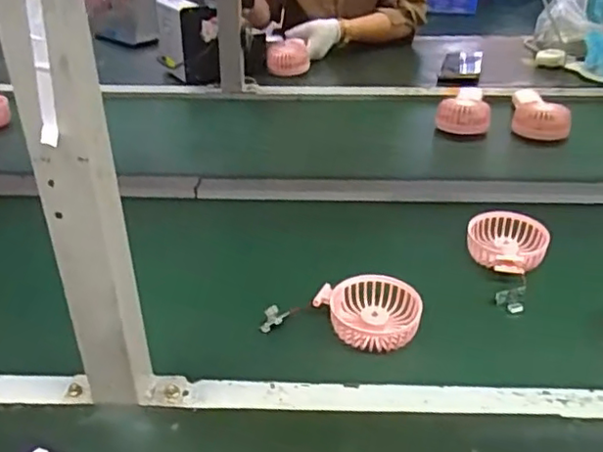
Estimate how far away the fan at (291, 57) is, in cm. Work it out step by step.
Edges: (266, 58), (310, 58)
Actual span ~ 9.2 cm
Span in the image = 310 - 266 = 44 px
Focal length ~ 630 px
Distance from the camera = focal length * actual span / span in the image = 630 * 9.2 / 44 = 131.7 cm
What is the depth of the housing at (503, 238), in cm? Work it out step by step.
Edges: (466, 240), (550, 240)
Actual span ~ 9.7 cm
Span in the image = 550 - 466 = 84 px
Distance from the camera = focal length * actual span / span in the image = 630 * 9.7 / 84 = 72.8 cm
